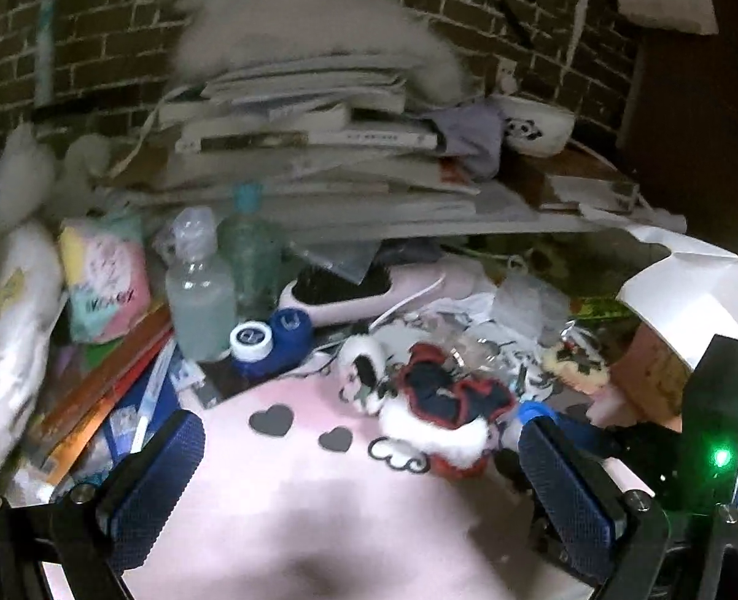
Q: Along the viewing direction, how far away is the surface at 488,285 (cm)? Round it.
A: 38 centimetres
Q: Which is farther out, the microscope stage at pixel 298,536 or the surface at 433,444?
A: no microscope stage in this image
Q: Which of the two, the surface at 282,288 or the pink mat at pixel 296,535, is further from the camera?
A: the surface at 282,288
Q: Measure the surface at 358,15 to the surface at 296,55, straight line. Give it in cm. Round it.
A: 10 centimetres
